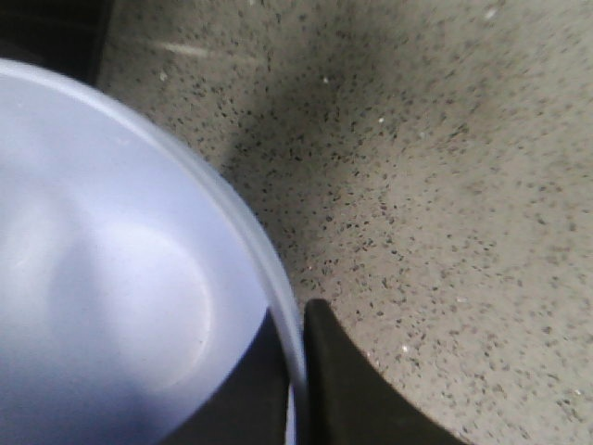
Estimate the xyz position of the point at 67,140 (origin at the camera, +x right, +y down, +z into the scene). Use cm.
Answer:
(-6.3, -2.0, 12.4)

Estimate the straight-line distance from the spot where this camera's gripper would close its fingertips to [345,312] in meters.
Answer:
0.10

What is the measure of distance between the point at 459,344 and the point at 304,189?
0.330ft

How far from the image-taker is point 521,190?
0.20m

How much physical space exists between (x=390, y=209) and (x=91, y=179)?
0.13 metres

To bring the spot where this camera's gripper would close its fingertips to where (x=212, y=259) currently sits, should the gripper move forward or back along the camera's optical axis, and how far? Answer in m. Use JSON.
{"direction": "forward", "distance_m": 0.023}

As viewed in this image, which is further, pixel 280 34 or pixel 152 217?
pixel 280 34

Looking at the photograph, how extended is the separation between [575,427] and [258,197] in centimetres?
17.5

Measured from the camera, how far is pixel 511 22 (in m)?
0.21

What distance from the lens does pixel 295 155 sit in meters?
0.22

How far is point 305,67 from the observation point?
0.22 metres

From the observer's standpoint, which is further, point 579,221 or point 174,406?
point 579,221

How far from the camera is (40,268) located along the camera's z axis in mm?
148

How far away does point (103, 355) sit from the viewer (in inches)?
5.88

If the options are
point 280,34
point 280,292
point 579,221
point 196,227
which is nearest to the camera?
point 280,292

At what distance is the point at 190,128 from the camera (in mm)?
228

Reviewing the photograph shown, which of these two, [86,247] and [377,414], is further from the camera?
[86,247]

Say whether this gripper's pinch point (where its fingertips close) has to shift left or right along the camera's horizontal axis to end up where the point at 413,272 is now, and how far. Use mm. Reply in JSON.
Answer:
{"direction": "right", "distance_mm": 52}

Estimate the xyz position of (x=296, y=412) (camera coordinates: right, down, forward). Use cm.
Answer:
(-0.1, 3.9, 8.9)

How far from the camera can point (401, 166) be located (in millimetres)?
213

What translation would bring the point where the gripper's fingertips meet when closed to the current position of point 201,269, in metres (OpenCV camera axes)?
(-0.032, -0.014, 0.027)

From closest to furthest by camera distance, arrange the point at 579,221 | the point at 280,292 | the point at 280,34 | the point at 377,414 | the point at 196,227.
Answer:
the point at 377,414 < the point at 280,292 < the point at 196,227 < the point at 579,221 < the point at 280,34

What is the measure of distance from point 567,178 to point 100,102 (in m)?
0.19

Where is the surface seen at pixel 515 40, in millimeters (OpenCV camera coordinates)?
(97, -78, 207)

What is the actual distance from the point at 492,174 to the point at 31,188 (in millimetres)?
182

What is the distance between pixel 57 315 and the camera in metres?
0.15

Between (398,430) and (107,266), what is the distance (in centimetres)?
11.4
